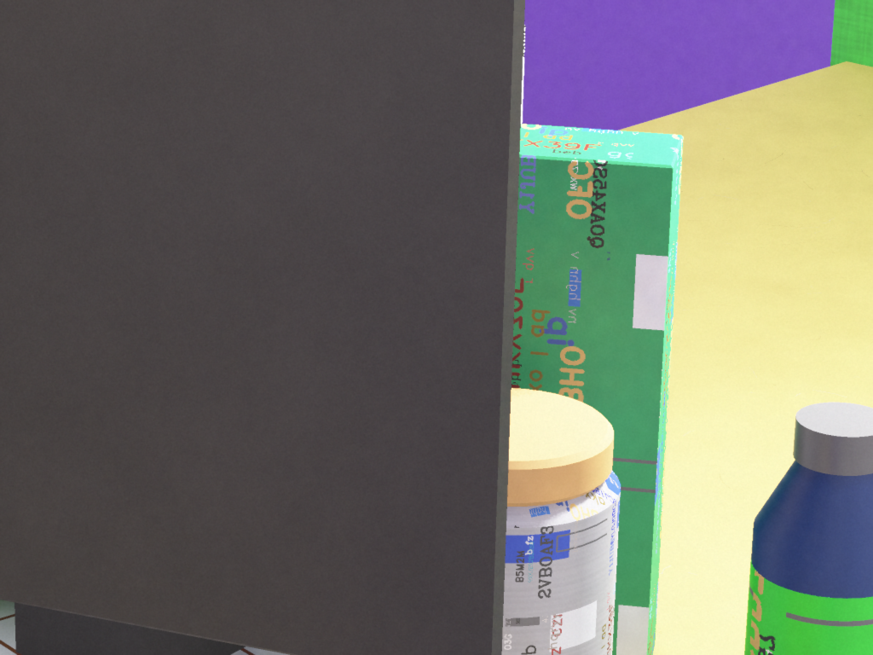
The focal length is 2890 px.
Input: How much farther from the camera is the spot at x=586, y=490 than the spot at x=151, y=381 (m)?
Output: The gap is 0.164 m.
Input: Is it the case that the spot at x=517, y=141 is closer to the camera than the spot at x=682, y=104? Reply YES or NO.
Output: YES.
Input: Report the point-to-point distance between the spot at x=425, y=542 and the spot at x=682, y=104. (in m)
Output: I get 3.675 m.
